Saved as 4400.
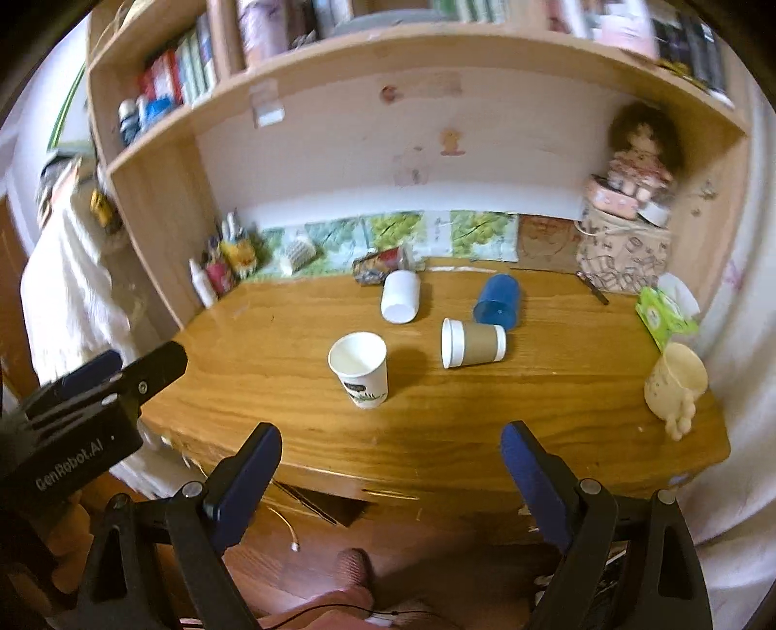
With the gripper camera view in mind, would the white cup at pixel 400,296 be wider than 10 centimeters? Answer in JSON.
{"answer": false}
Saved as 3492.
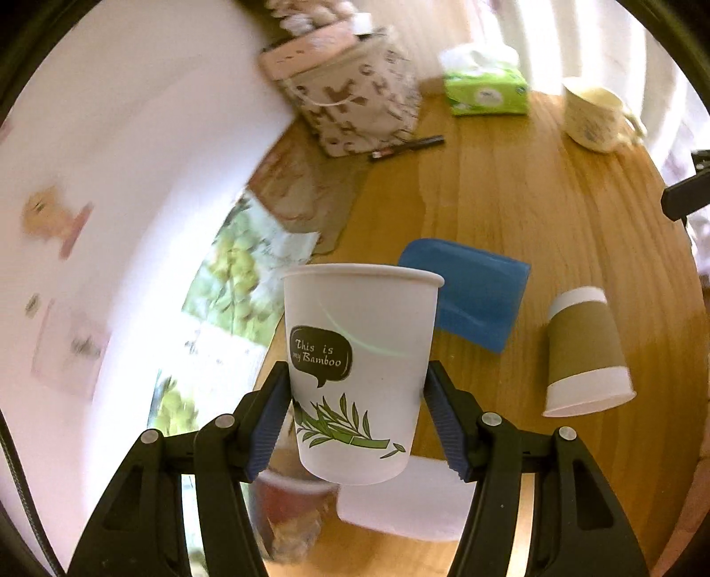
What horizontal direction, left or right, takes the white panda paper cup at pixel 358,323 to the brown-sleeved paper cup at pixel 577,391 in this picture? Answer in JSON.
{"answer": "right"}
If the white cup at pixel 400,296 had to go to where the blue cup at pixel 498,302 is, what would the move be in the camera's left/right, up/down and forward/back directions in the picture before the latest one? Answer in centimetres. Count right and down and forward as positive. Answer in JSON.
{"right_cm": 15.3, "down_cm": 1.5, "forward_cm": -5.4}
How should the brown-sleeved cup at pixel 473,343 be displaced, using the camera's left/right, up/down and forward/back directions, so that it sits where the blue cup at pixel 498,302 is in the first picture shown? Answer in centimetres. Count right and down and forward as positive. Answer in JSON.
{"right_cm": 5.6, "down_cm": -6.5, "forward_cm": 4.8}
